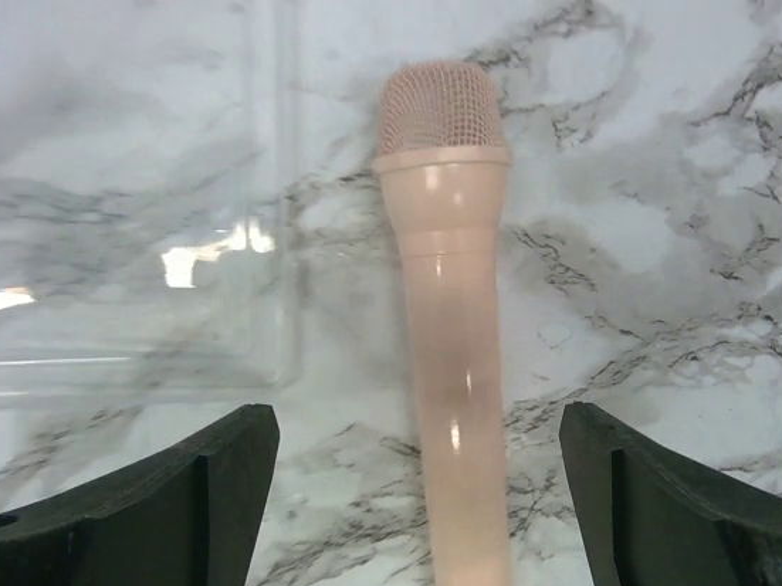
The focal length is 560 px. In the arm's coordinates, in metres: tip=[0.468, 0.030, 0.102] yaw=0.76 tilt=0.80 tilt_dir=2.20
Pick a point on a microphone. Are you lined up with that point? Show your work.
Microphone: pixel (442, 166)
Where the gripper would land if lowered straight down: (398, 375)
Offset right in the picture ≈ 0.012 m
Offset up in the picture ≈ 0.073 m
Picture right, in the arm's axes = (cos(yaw), sin(yaw)) = (cos(0.76), sin(0.76)) = (0.725, 0.689)
Picture up, in the arm's axes = (-sin(yaw), cos(yaw)) = (-0.689, 0.725)
Move = offset right · picture right + offset up · picture up = 0.012 · (0.725, 0.689) + 0.073 · (-0.689, 0.725) = (-0.042, 0.061) m
Target = tip + move = (0.468, 0.030) + (-0.042, 0.061) = (0.426, 0.091) m
Length of the move = √((-0.042)² + 0.061²) = 0.074 m
Lined up (within 0.02 m)? 0.074 ≥ 0.02, so no
